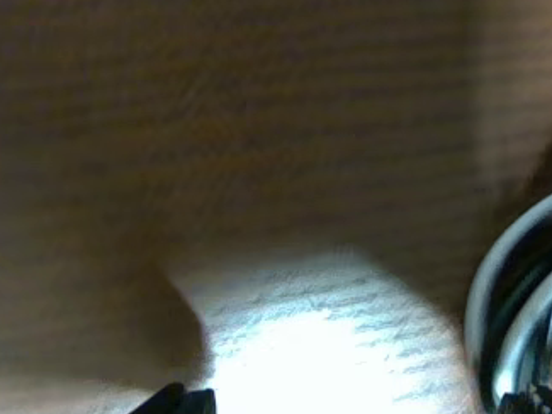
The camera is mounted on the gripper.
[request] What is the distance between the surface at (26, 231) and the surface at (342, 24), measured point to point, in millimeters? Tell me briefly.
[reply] 59 millimetres or so.
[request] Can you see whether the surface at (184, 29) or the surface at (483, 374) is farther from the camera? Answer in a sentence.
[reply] The surface at (483, 374) is the farther one.
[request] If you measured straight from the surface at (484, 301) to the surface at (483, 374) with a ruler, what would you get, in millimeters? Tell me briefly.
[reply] Approximately 17 millimetres.
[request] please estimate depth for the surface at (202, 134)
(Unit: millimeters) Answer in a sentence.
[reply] It's 90 millimetres away.
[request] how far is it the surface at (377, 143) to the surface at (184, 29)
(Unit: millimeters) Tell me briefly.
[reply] 35 millimetres or so.
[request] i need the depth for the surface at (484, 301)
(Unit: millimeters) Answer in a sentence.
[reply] It's roughly 102 millimetres from the lens.
